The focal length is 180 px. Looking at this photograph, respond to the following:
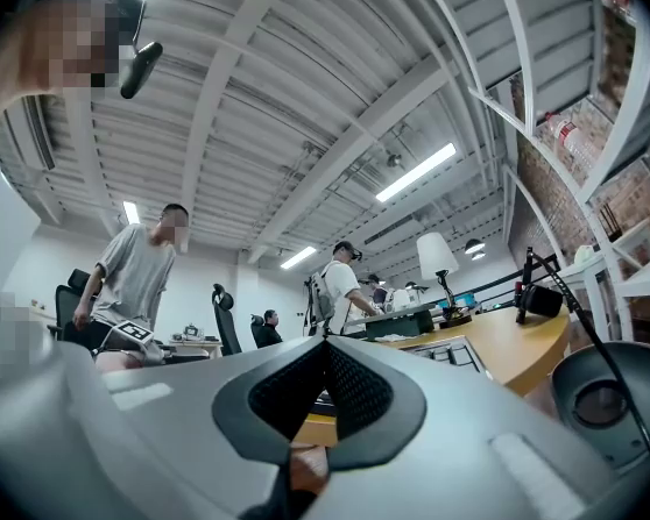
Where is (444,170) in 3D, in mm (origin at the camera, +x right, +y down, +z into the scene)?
(2159, -1619, 2593)

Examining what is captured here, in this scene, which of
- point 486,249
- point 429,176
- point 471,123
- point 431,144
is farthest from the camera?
point 486,249

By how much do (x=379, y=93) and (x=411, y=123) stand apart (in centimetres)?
64.1

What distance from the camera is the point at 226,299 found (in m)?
1.253

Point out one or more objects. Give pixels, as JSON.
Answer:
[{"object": "keyboard", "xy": [450, 353]}]

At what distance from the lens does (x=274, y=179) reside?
2.539 metres

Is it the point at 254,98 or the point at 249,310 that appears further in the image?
the point at 249,310

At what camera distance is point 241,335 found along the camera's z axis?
368.2cm

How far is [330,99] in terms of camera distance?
126.7cm

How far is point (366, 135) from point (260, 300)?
417.4 centimetres

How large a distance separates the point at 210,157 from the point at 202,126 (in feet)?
1.991

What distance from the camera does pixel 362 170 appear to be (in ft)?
8.363

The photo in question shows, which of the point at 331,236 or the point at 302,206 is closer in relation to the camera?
the point at 302,206

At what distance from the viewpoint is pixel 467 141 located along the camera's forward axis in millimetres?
1973

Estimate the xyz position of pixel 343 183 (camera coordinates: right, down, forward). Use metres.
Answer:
(0.298, -1.285, 2.777)

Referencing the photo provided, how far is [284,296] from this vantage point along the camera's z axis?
4.825 metres

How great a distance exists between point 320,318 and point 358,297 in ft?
1.088

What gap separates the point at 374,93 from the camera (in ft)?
4.875
